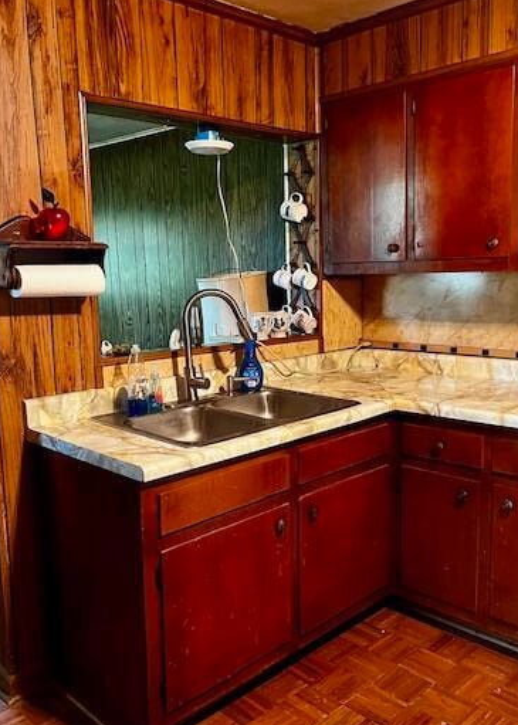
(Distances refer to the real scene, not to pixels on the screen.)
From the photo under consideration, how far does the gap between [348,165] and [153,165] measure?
31.9 inches

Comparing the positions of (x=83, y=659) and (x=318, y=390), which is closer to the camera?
(x=83, y=659)

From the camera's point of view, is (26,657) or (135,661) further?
(26,657)

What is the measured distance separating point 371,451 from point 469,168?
1.10 meters

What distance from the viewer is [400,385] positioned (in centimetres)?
281

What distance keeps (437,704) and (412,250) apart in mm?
1631

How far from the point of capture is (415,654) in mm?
2381

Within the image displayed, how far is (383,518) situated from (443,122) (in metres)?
1.50

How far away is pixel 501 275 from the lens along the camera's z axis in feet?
9.20

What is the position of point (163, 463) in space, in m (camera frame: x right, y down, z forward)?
(-0.25, 0.26, 1.78)

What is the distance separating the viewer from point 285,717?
2.06 meters

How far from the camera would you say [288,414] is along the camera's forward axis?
263 centimetres

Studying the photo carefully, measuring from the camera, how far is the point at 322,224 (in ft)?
10.00

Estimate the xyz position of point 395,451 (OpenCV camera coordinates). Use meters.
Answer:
(0.51, 0.34, 2.58)

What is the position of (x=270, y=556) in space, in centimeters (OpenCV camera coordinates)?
(4, 61, 214)

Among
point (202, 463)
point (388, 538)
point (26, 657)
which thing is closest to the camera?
point (202, 463)

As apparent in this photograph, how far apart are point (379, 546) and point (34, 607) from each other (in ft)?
4.07

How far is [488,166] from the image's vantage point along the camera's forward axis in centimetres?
250

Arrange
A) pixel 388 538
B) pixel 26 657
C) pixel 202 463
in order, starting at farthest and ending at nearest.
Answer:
pixel 388 538, pixel 26 657, pixel 202 463

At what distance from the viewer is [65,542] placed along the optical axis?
2.10 m

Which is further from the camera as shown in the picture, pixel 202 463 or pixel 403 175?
pixel 403 175

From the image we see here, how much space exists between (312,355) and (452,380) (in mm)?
613

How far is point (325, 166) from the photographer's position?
3.01m
